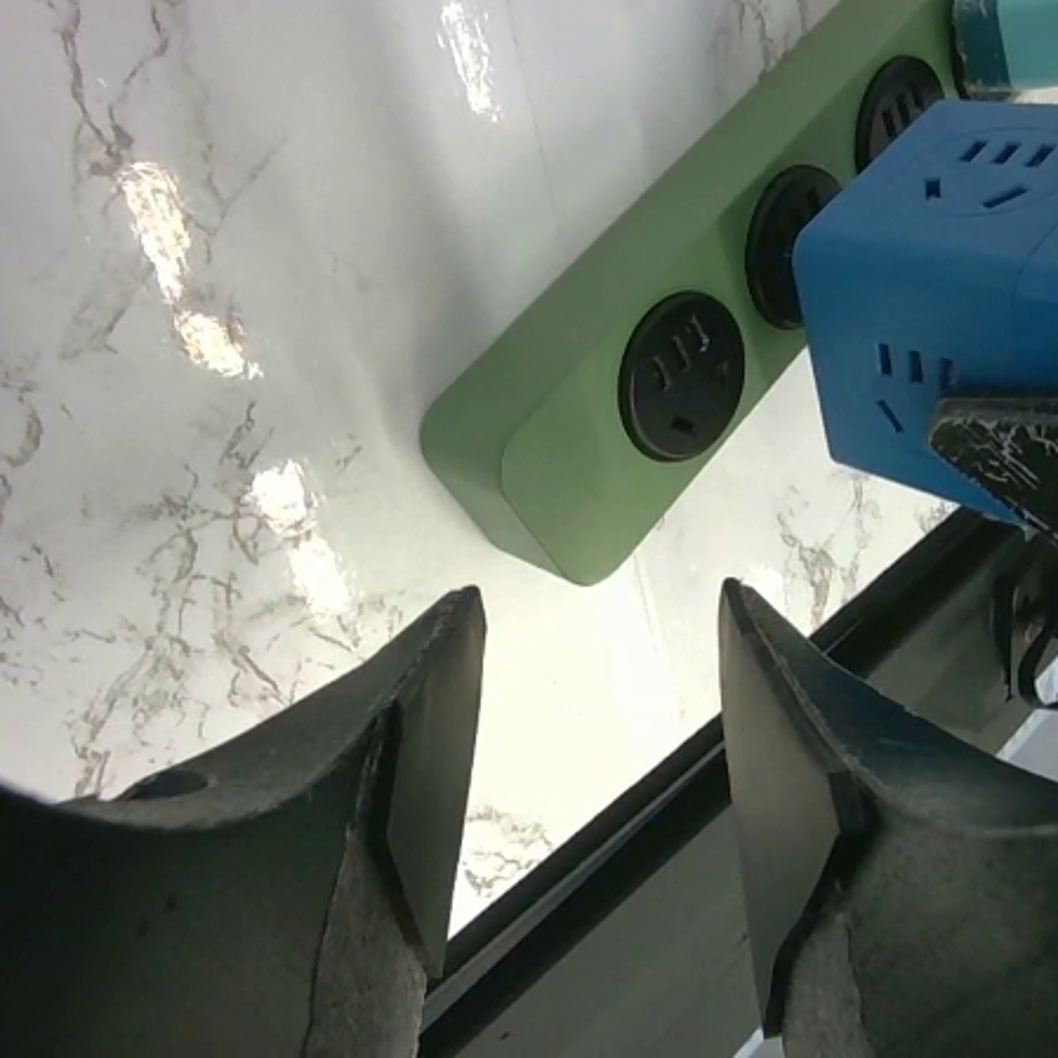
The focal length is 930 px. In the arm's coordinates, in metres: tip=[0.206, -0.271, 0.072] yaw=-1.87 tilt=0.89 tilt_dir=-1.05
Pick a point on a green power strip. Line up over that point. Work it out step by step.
Green power strip: pixel (529, 434)
Going straight down, the gripper lands at: (403, 521)
Offset right in the image ≈ 0.012 m
Offset up in the image ≈ 0.022 m
Image right, in the arm's axes = (cos(yaw), sin(yaw)) = (cos(-1.87), sin(-1.87)) = (-0.295, -0.956)
Image up, in the arm's axes = (-sin(yaw), cos(yaw)) = (0.956, -0.295)
Move = offset right * image right + offset up * image up = 0.012 * (-0.295, -0.956) + 0.022 * (0.956, -0.295) = (0.017, -0.018) m
Target = tip + move = (0.206, -0.271) + (0.017, -0.018) = (0.223, -0.289) m
Distance to move = sqrt(0.017^2 + (-0.018)^2) = 0.025 m
Lined up already (within 0.02 m)? 0.025 >= 0.02, so no
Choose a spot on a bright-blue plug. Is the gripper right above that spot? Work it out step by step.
Bright-blue plug: pixel (1026, 246)
Going straight down, the gripper lands at: (403, 521)
Offset right in the image ≈ 0.062 m
Offset up in the image ≈ 0.056 m
Image right, in the arm's axes = (cos(yaw), sin(yaw)) = (cos(-1.87), sin(-1.87)) = (-0.295, -0.956)
Image up, in the arm's axes = (-sin(yaw), cos(yaw)) = (0.956, -0.295)
Move = offset right * image right + offset up * image up = 0.062 * (-0.295, -0.956) + 0.056 * (0.956, -0.295) = (0.035, -0.076) m
Target = tip + move = (0.206, -0.271) + (0.035, -0.076) = (0.241, -0.347) m
Distance to move = sqrt(0.035^2 + (-0.076)^2) = 0.084 m
Lined up (within 0.02 m)? 0.084 >= 0.02, so no
